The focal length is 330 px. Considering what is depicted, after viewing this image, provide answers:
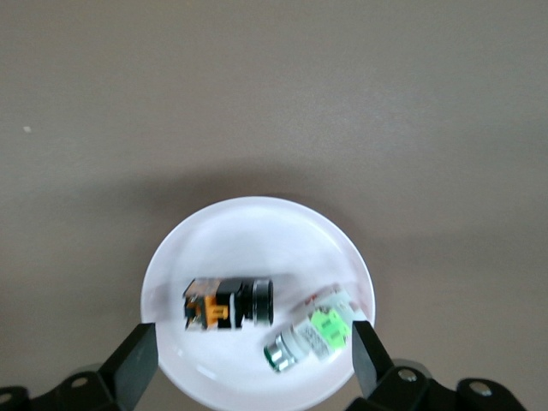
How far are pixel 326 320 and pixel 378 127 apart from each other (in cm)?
15.4

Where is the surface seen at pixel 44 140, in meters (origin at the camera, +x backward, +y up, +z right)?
(-0.263, 0.053, -0.185)

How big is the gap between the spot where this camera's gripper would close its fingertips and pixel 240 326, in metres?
0.088

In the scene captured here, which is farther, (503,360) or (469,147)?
(503,360)

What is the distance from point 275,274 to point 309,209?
0.209ft

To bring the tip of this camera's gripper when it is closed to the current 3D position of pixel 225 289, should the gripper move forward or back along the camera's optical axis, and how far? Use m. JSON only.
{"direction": "forward", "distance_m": 0.086}

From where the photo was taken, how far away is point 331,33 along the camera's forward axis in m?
0.248

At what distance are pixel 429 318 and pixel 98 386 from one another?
259 mm

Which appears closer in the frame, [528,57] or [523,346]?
[528,57]

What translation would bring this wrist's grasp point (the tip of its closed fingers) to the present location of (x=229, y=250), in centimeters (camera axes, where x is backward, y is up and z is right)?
(-10.5, 2.4, -2.6)

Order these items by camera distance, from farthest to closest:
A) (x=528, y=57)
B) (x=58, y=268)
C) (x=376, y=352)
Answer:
1. (x=58, y=268)
2. (x=528, y=57)
3. (x=376, y=352)

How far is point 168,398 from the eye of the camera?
29.3cm

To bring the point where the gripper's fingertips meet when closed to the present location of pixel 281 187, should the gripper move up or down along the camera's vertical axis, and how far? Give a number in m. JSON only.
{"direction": "up", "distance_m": 0.075}

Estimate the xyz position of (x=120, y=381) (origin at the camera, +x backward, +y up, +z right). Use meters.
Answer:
(-0.114, -0.061, -0.054)

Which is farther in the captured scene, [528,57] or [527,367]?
[527,367]

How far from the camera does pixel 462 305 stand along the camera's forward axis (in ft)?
0.907

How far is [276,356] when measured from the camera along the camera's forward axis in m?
0.260

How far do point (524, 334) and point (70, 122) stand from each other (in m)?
0.414

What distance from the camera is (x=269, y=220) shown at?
0.863 feet

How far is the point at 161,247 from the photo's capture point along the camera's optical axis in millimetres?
257

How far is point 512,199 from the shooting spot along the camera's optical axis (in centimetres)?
26.3

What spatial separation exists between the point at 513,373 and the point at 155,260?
1.044 feet

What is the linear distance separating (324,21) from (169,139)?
5.83 inches

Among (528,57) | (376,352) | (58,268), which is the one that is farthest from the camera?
(58,268)

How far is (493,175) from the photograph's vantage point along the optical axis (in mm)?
261

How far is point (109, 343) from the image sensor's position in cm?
28.7

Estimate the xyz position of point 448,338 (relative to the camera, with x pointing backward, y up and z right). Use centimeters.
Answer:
(-28.1, -11.3, 14.7)
